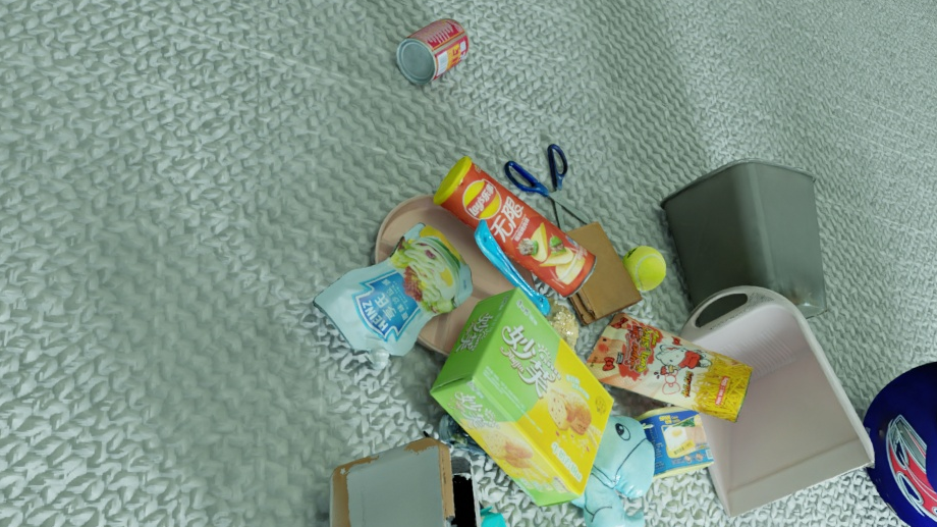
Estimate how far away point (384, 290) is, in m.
1.042
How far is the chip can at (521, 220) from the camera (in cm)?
118.8
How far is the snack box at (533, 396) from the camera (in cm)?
108.7
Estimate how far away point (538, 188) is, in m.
1.343
